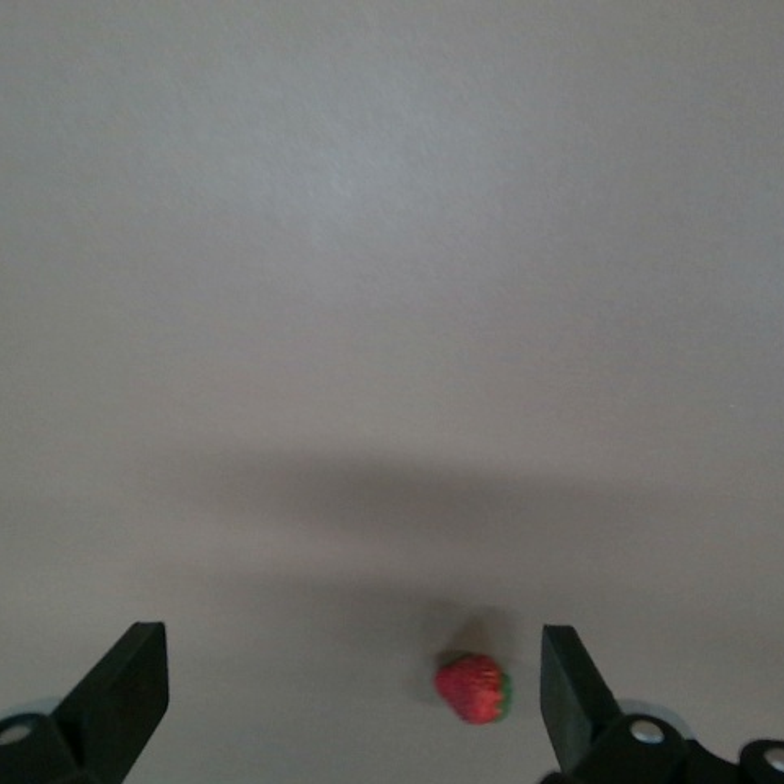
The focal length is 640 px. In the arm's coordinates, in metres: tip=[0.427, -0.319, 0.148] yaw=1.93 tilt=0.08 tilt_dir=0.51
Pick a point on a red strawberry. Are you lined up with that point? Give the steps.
Red strawberry: pixel (472, 681)
Where the gripper would land: (370, 472)
Error right in the picture ≈ 0.047 m
Error up in the picture ≈ -0.098 m
Picture right, in the arm's axes = (cos(yaw), sin(yaw)) = (cos(1.93), sin(1.93)) = (-0.352, 0.936)
Picture up, in the arm's axes = (-sin(yaw), cos(yaw)) = (-0.936, -0.352)
Move = error right × picture right + error up × picture up = 0.047 × (-0.352, 0.936) + (-0.098) × (-0.936, -0.352) = (0.075, 0.078) m
Target = tip + move = (0.427, -0.319) + (0.075, 0.078) = (0.502, -0.241) m
Length of the move = √(0.075² + 0.078²) = 0.108 m
Lined up (within 0.02 m)? 0.108 ≥ 0.02, so no
